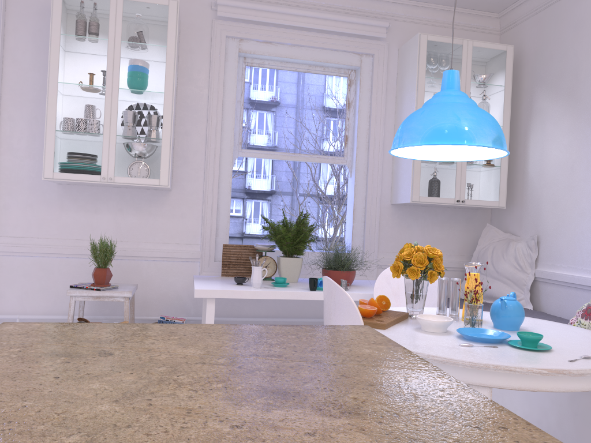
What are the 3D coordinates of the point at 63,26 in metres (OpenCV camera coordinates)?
(-1.54, -1.29, 3.40)

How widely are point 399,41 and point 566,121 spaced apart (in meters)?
1.49

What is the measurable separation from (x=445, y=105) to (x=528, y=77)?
2.20m

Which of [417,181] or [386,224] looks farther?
[386,224]

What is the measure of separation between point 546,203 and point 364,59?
1.84 m

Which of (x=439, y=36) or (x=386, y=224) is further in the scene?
(x=386, y=224)

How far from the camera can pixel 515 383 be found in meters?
1.59

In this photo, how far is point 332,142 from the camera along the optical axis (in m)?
4.35

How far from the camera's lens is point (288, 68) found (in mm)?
4262

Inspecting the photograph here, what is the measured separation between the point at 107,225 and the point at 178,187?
597 mm

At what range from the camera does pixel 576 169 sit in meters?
3.53

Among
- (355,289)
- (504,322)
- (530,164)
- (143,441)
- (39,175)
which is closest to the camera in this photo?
(143,441)

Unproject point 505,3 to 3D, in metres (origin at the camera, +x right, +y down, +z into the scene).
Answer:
(1.73, -1.80, 4.21)

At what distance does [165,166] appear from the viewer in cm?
354

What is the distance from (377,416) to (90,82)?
3.45 meters

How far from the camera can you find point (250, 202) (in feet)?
24.3

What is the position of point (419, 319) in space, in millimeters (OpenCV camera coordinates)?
(496, 394, 2050)

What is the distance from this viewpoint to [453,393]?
0.61 m

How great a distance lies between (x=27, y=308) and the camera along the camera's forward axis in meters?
3.74

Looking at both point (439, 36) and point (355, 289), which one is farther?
point (439, 36)

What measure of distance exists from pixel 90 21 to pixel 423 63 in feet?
7.93

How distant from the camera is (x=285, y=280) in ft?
10.7

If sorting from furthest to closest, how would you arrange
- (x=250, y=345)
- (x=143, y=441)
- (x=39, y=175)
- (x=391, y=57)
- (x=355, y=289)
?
(x=391, y=57) → (x=39, y=175) → (x=355, y=289) → (x=250, y=345) → (x=143, y=441)
